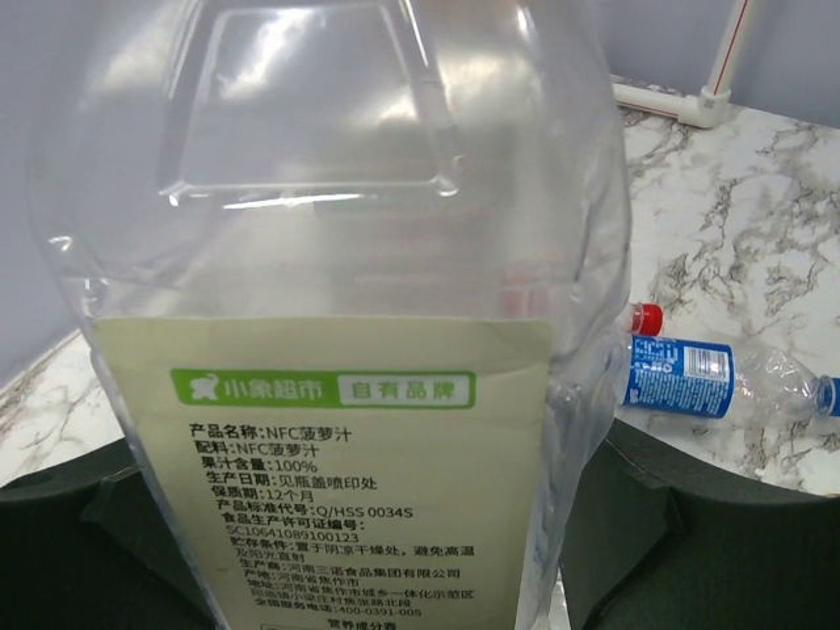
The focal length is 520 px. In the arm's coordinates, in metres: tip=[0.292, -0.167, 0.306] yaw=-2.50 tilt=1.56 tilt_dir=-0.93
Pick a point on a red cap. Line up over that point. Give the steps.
Red cap: pixel (651, 311)
Spot straight below the gripper: (469, 599)
Gap right in the picture ≈ 0.182 m
Gap up in the picture ≈ 0.222 m
Picture right, in the arm's axes = (cos(yaw), sin(yaw)) = (cos(-2.50), sin(-2.50)) = (-0.801, -0.598)
Picture up, in the arm's axes = (-sin(yaw), cos(yaw)) = (0.598, -0.801)
Move = gap right · picture right + gap up · picture up = 0.182 · (-0.801, -0.598) + 0.222 · (0.598, -0.801) = (-0.013, -0.287) m
Goal = tip + move = (0.292, -0.167) + (-0.013, -0.287) = (0.279, -0.454) m
Length of the move = √((-0.013)² + (-0.287)²) = 0.287 m
Lined up already (within 0.02 m)? 0.287 ≥ 0.02, so no
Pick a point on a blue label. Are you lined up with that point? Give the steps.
Blue label: pixel (677, 377)
Spot straight below the gripper: (469, 599)
Gap right in the picture ≈ 0.175 m
Gap up in the picture ≈ 0.139 m
Picture right, in the arm's axes = (cos(yaw), sin(yaw)) = (cos(-2.50), sin(-2.50)) = (-0.801, -0.598)
Picture up, in the arm's axes = (-sin(yaw), cos(yaw)) = (0.598, -0.801)
Move = gap right · picture right + gap up · picture up = 0.175 · (-0.801, -0.598) + 0.139 · (0.598, -0.801) = (-0.057, -0.216) m
Goal = tip + move = (0.292, -0.167) + (-0.057, -0.216) = (0.235, -0.383) m
Length of the move = √((-0.057)² + (-0.216)²) = 0.223 m
Lined up (within 0.02 m)? 0.223 ≥ 0.02, so no
